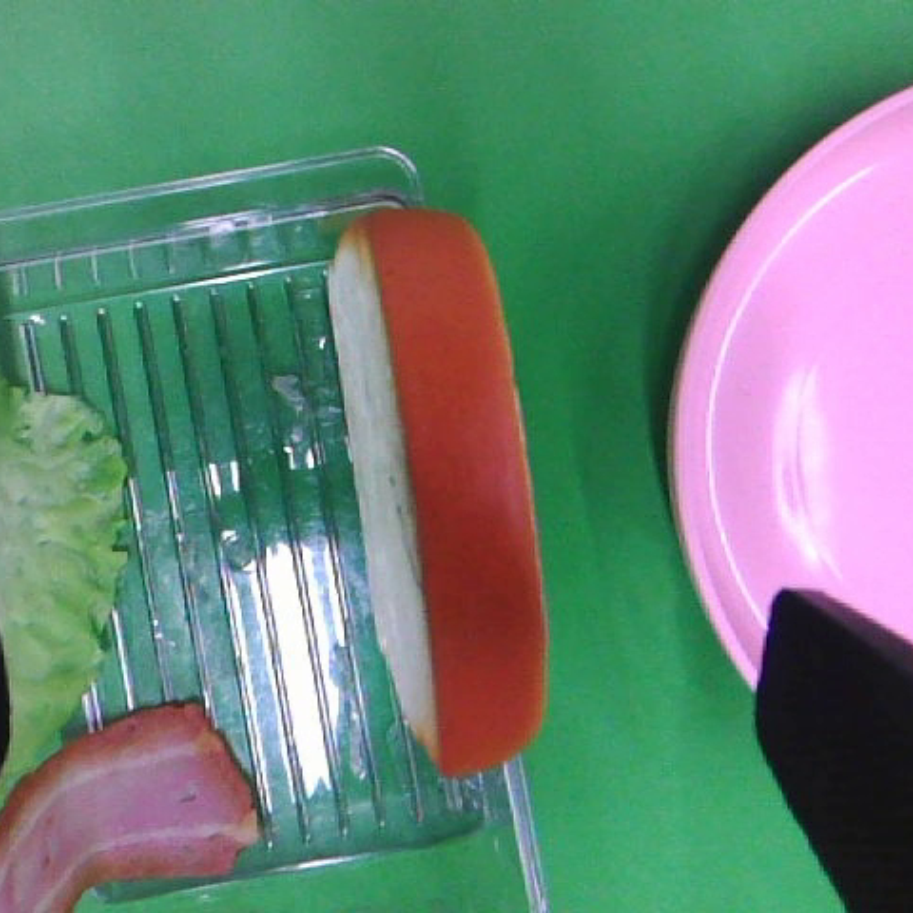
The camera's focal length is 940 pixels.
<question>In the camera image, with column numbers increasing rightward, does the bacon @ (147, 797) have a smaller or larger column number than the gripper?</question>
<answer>smaller</answer>
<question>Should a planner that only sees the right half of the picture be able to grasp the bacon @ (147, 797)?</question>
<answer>no</answer>
